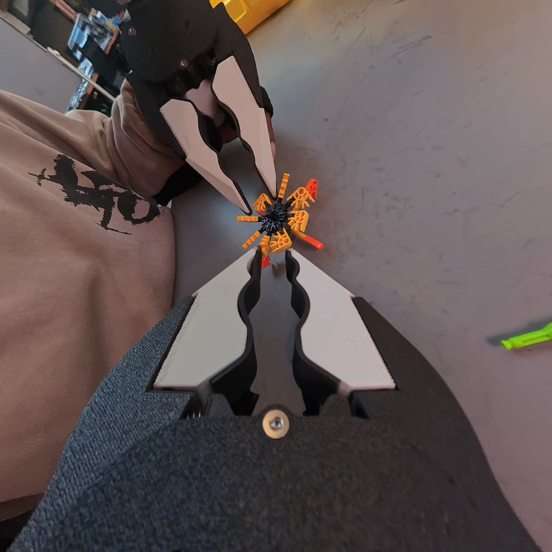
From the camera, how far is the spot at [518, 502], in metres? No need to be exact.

About 0.08 m

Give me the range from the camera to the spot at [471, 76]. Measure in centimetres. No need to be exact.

About 14 cm

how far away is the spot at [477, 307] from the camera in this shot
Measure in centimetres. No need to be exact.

About 10 cm

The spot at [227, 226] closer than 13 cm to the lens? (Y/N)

N

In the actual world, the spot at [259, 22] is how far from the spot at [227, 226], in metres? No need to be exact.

About 0.35 m

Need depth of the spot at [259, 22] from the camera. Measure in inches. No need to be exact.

About 14 in

